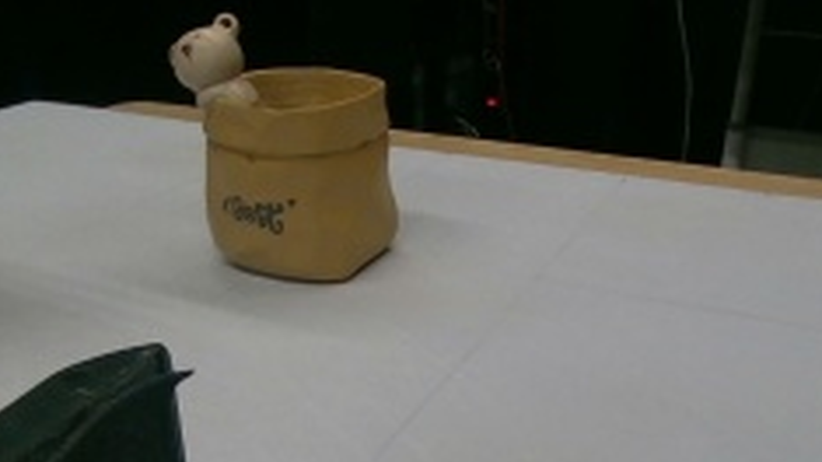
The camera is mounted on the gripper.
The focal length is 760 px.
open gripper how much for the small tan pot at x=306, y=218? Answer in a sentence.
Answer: The physical width of the small tan pot at x=306, y=218 comes out to 7.6 centimetres.
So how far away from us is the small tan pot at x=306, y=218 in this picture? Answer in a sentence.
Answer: The distance from the camera to the small tan pot at x=306, y=218 is 31.6 centimetres.
